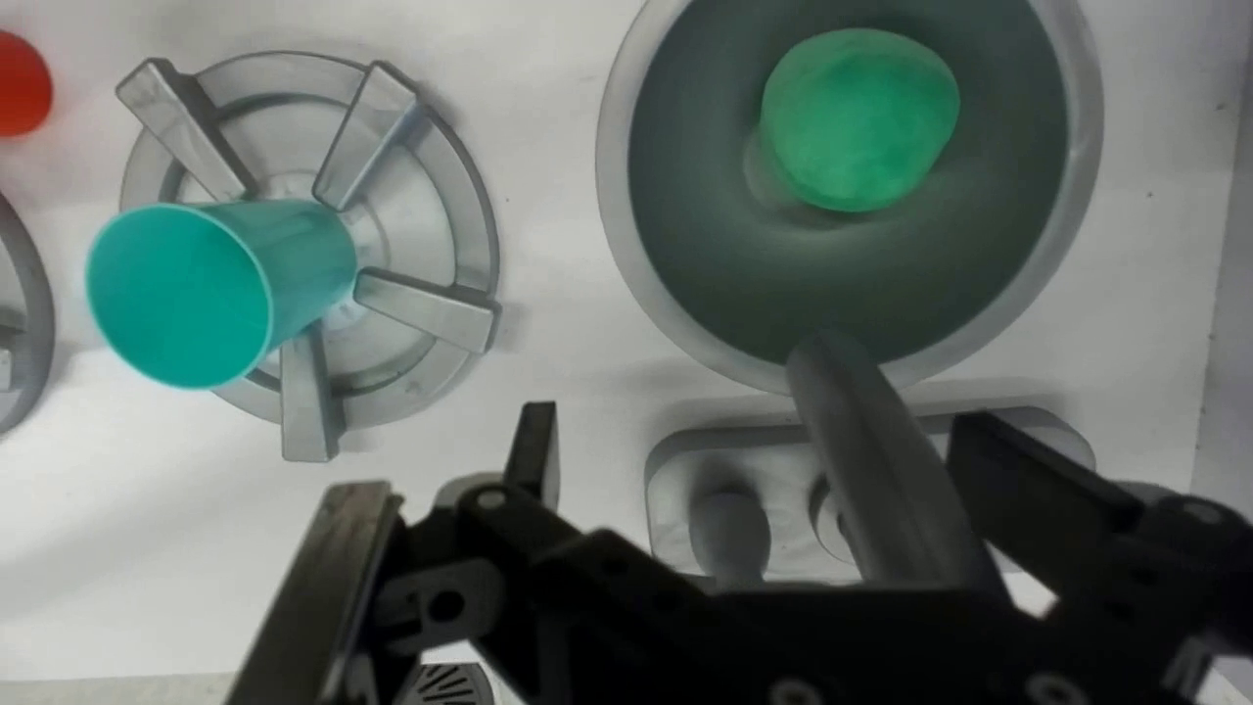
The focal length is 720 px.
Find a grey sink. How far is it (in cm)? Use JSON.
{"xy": [1083, 127], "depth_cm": 25.1}
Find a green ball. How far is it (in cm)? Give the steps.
Position in the image: (860, 117)
Endpoints: (761, 104), (951, 136)
Apparent size = √((951 - 761)² + (136 - 104)²) = 193 px
True size ≈ 7.3 cm
Distance from the camera = focal length · true size / apparent size = 720 · 7.3 / 193 = 27.2 cm
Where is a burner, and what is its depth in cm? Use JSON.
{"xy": [469, 207], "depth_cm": 25.5}
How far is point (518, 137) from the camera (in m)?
0.26
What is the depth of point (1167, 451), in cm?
29.5
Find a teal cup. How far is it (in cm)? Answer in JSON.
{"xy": [221, 289], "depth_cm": 21.2}
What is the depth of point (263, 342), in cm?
20.7
